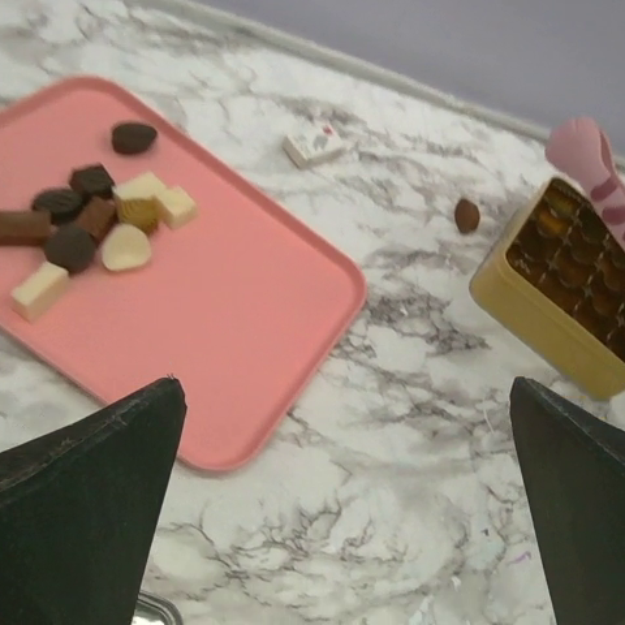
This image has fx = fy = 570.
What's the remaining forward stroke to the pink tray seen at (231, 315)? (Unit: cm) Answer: 19.7cm
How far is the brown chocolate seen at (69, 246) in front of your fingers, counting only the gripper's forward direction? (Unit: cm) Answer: 20.2cm
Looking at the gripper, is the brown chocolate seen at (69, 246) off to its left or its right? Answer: Left
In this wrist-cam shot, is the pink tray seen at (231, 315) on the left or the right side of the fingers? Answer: Left
